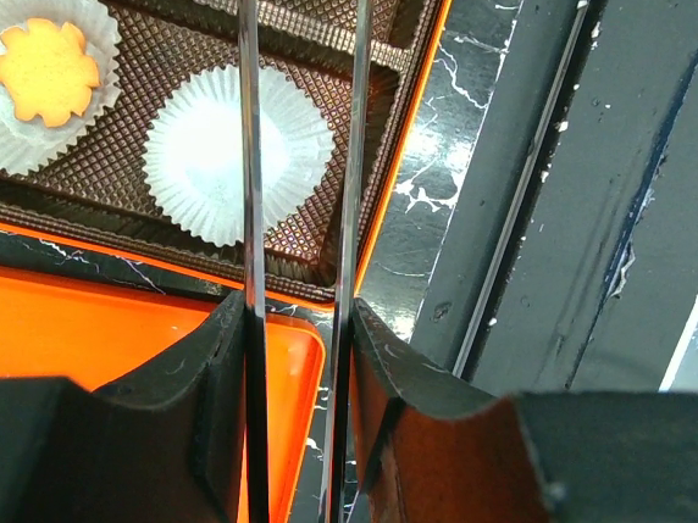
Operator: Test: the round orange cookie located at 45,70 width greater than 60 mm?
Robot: No
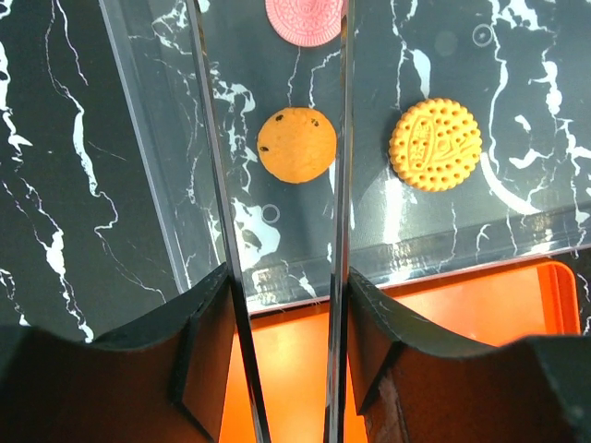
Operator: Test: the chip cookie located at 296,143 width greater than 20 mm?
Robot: Yes
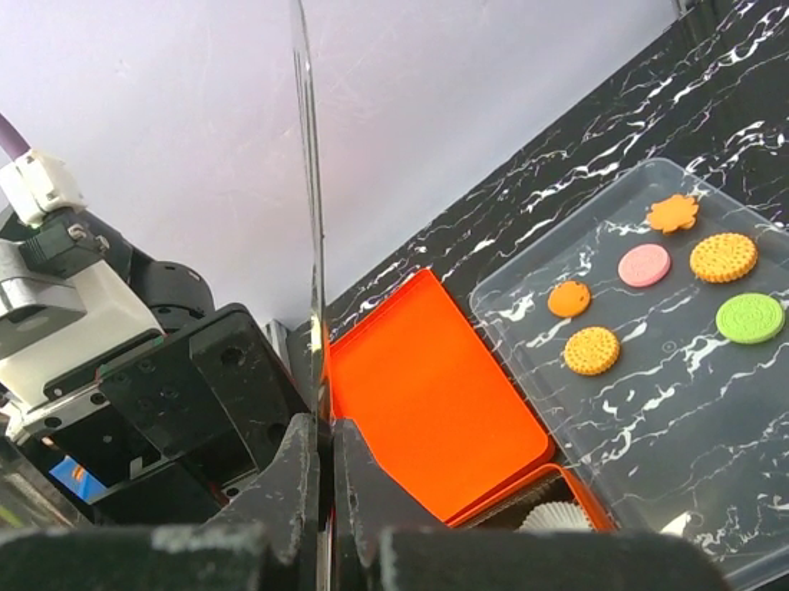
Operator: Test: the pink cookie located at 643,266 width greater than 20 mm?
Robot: Yes
